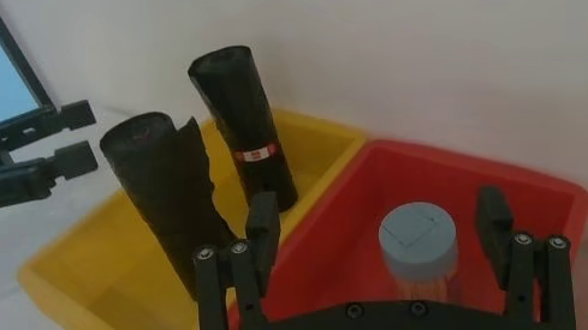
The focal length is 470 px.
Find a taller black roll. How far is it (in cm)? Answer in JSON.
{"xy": [158, 160], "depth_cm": 30.1}
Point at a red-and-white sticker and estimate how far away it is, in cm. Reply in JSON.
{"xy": [260, 154], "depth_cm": 41.0}
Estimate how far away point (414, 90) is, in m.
0.378
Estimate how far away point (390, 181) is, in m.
0.417
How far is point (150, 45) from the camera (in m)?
0.528
